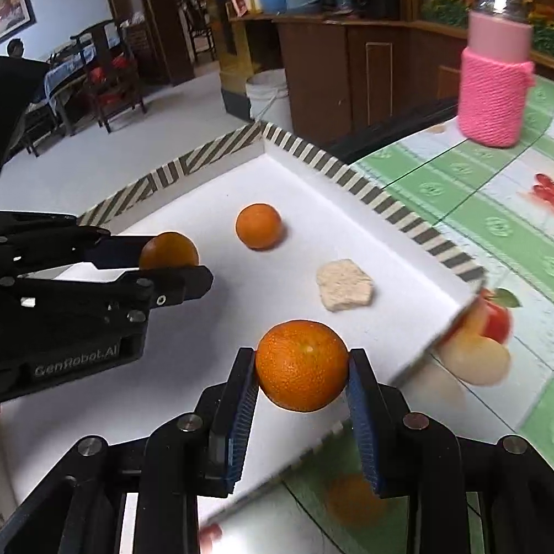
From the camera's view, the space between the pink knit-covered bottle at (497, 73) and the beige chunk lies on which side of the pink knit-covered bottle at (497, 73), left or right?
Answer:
Left.
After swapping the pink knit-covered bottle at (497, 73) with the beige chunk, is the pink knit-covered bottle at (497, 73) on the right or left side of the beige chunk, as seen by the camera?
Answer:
Left.
